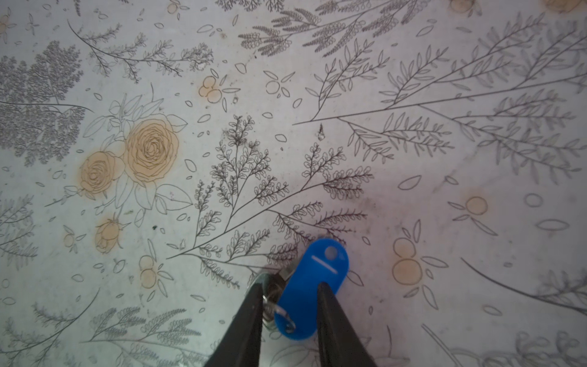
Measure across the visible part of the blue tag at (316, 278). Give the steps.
Actual size ≈ 4.7 cm
Opposite edges: (285, 335), (337, 242)
Size in pixels = sqrt((337 - 285)^2 + (335 - 242)^2) = 107 px
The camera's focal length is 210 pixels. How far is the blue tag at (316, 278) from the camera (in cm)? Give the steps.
Depth = focal length * actual size / size in pixels = 210 * 4.7 / 107 = 9.2 cm
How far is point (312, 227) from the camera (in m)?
0.106
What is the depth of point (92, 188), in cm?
13.3
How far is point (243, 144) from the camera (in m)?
0.118
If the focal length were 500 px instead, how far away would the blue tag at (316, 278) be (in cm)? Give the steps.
Depth = focal length * actual size / size in pixels = 500 * 4.7 / 107 = 22.0 cm
